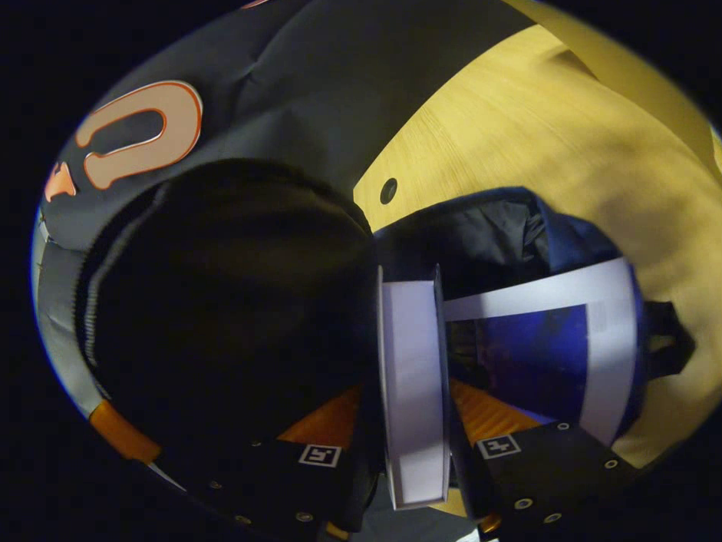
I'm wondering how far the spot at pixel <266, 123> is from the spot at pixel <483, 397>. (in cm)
47.8cm.
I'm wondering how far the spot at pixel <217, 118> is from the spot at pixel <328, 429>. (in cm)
47.1cm.
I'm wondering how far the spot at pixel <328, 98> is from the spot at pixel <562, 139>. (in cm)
34.3cm.
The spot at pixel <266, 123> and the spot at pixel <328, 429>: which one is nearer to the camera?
The spot at pixel <328, 429>.
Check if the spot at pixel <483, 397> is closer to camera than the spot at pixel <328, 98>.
Yes.
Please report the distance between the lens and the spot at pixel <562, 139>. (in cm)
14.8cm.
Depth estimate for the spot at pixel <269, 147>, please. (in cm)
37.8cm.
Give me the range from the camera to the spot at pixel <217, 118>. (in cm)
28.0cm.
